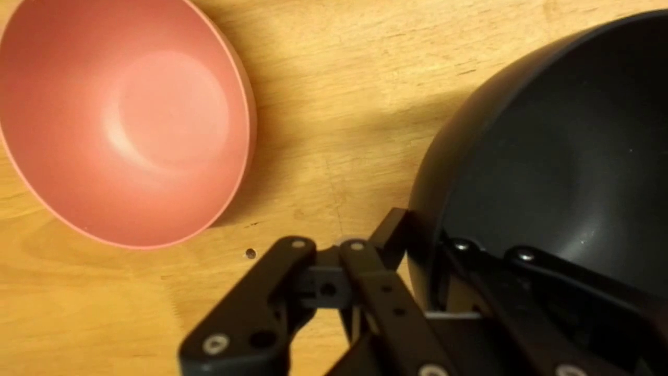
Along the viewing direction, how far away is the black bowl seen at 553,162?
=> Somewhere near 197 millimetres.
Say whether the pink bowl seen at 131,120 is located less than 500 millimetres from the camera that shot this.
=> Yes.
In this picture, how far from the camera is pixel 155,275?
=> 344 millimetres.
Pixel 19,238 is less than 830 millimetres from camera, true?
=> Yes.
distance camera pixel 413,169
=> 286 millimetres or so.
